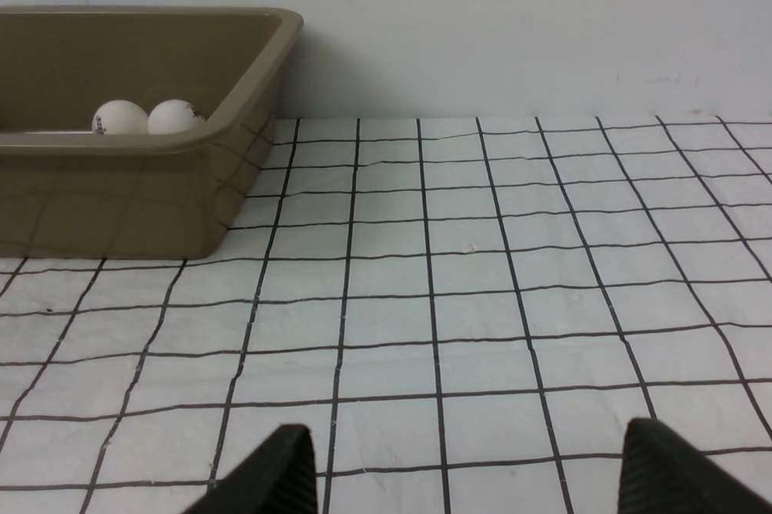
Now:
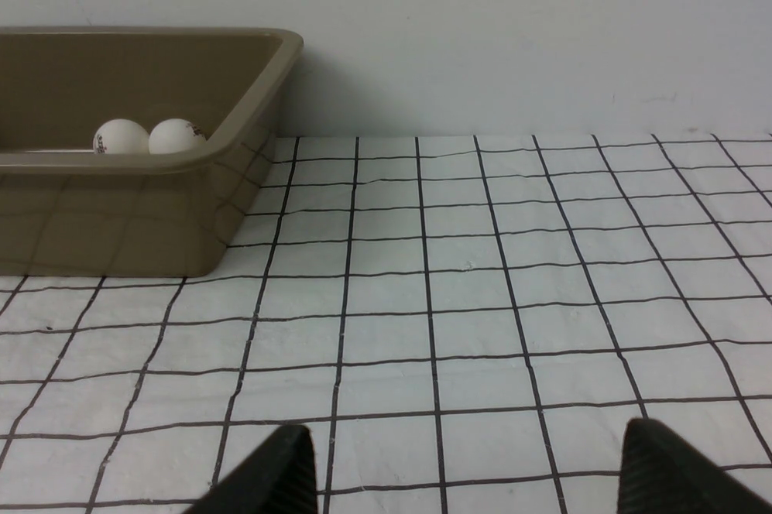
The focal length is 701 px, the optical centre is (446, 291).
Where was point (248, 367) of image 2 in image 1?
[249, 349]
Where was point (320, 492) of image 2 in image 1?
[321, 477]
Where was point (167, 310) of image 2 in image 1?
[168, 292]
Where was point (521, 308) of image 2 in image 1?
[523, 291]
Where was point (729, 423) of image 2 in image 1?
[731, 406]
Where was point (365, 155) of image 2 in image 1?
[367, 137]
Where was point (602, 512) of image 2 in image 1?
[604, 493]
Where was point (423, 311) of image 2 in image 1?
[425, 294]
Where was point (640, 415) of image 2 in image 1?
[642, 403]
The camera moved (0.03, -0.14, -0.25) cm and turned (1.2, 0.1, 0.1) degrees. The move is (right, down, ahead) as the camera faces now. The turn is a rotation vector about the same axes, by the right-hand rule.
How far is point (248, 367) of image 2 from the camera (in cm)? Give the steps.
Match in image 1: (249, 349)
Lens distortion: small
Without the rotation = (249, 349) rotated by (-1.2, -0.1, -0.1) degrees = (247, 364)
Parallax in y = 364 - 367 = -3 px, too small to triangulate
Depth ~ 35.7 cm
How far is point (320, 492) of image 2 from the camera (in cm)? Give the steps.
Match in image 1: (321, 477)
Lens distortion: small
Without the rotation = (321, 477) rotated by (-1.2, -0.1, -0.1) degrees = (319, 493)
Parallax in x = 319 - 320 = -1 px, too small to triangulate
Depth ~ 29.3 cm
